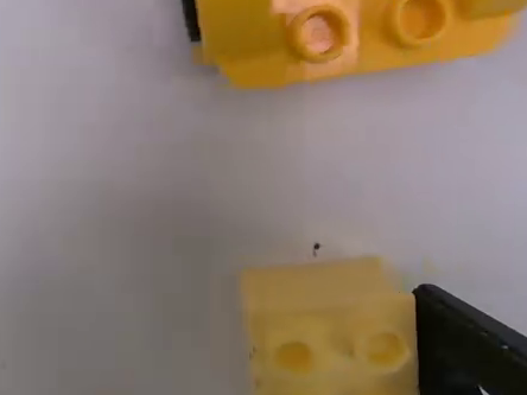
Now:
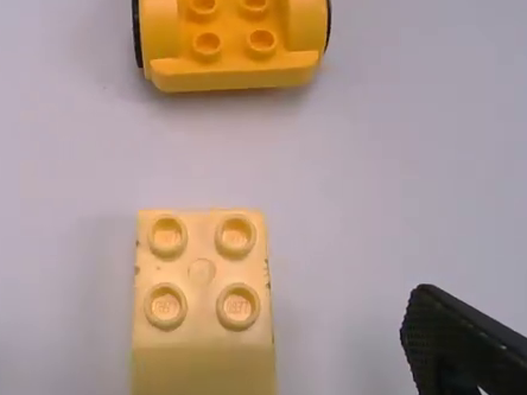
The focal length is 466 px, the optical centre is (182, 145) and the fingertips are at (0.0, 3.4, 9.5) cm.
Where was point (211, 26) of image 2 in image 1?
out of view
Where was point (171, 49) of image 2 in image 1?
[253, 41]
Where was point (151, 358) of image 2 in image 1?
out of view
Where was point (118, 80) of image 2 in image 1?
[158, 42]
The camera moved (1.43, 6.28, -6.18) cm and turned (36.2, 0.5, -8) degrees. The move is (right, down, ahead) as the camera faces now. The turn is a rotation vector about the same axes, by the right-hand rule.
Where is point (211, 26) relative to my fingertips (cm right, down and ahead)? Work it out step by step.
Same point in image 1: out of view, so can't triangulate
Depth by eye ≈ 14.2 cm
Right of the camera = (x - centre x) × depth / focal length = (211 - 182) × 14.2 / 466 = 0.9 cm
Down from the camera = (y - centre y) × depth / focal length = (26 - 145) × 14.2 / 466 = -3.6 cm
From the fingertips = (right, down, depth) - fingertips = (0.9, -3.6, 14.2) - (0.0, 3.4, 9.5) = (0.9, -7.0, 4.7) cm
Between the fingers? no
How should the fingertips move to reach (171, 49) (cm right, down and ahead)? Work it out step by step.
Same point in image 1: (253, 41)
Lens distortion: small
Without the rotation = (253, 41) rotated by (-36.2, -0.5, 8) degrees = (246, 360)
Disparity in y = 360 - 49 = 311 px
Pixels from centre = 360 - 145 = 215 px
Depth = (focal length × move down - pixels from centre × move ahead) / disparity = (466 × 6.28 - 215 × (-6.18)) / 311 = (2926.48 - (-1328.7)) / 311 = 4255.18 / 311 = 13.7 cm
Right of the camera = (x - centre x) × depth / focal length = (171 - 182) × 13.7 / 466 = -0.3 cm
Down from the camera = (y - centre y) × depth / focal length = (49 - 145) × 13.7 / 466 = -2.8 cm
From the fingertips = (right, down, depth) - fingertips = (-0.3, -2.8, 13.7) - (0.0, 3.4, 9.5) = (-0.3, -6.2, 4.2) cm
Between the fingers? no
